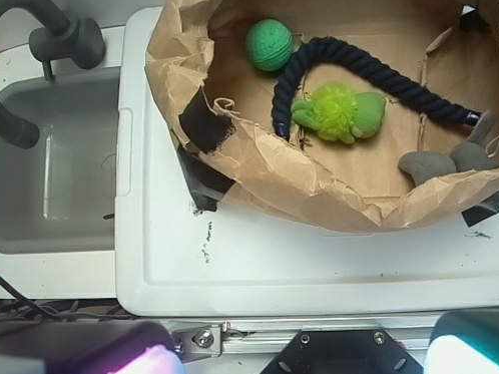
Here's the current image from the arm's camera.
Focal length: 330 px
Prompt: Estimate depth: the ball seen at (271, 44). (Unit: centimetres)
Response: 26.4 cm

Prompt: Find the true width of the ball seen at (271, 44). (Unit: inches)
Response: 1.5 in

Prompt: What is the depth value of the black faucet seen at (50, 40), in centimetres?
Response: 29.0 cm

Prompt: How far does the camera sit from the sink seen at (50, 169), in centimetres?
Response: 37.0 cm

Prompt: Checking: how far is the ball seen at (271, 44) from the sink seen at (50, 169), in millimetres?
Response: 299 mm

